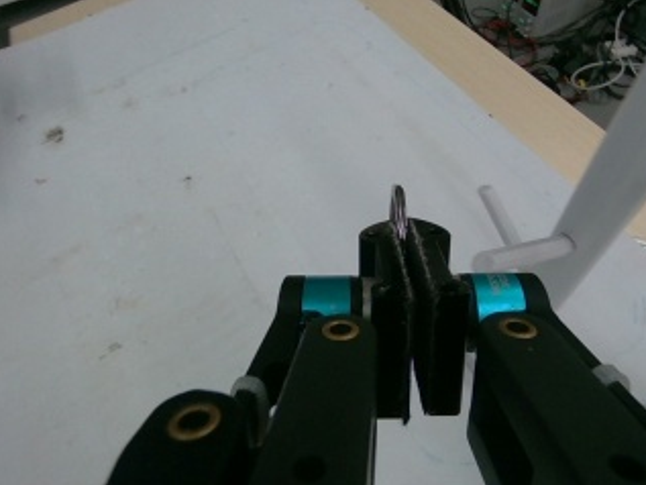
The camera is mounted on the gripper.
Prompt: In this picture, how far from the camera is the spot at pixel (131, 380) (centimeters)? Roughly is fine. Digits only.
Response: 30

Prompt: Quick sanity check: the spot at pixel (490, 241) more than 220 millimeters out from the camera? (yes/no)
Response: Yes

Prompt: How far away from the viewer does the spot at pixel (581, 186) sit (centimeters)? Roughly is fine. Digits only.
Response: 13

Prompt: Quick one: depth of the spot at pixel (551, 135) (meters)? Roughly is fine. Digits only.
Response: 0.36

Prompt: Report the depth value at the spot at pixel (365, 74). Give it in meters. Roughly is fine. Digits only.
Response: 0.41

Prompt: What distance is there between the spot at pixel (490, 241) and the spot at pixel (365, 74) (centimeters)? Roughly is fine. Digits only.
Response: 20

